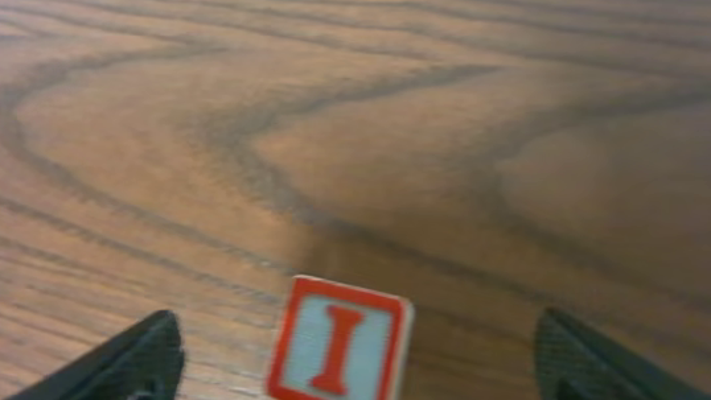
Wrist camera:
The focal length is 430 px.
<question>Tell me the distance from the camera to the point at (x=60, y=0). A rough figure will do. Spell it out.</question>
<answer>eight inches</answer>
<question>Tell me the distance from the camera to the point at (x=554, y=48). A rough figure will do. Spell it out.</question>
<answer>six inches</answer>
<question>Tell me the distance from the camera to the point at (x=666, y=299). A rough figure will do. Spell it out.</question>
<answer>five inches</answer>
<question>Tell me the distance from the camera to the point at (x=638, y=312). A rough figure will do. Spell it out.</question>
<answer>five inches</answer>
<question>Tell me the distance from the camera to the point at (x=409, y=163). A rough figure will do. Spell it out.</question>
<answer>six inches</answer>
<question>Tell me the distance from the camera to the point at (x=118, y=217). A rough figure will do. Spell it out.</question>
<answer>six inches</answer>
<question>What is the distance between the camera and the point at (x=607, y=90)? A rough figure will do. Spell it out.</question>
<answer>six inches</answer>
<question>Any idea how far the point at (x=554, y=48) is from the point at (x=638, y=312)? A rough figure will do. Spell it out.</question>
<answer>four inches</answer>
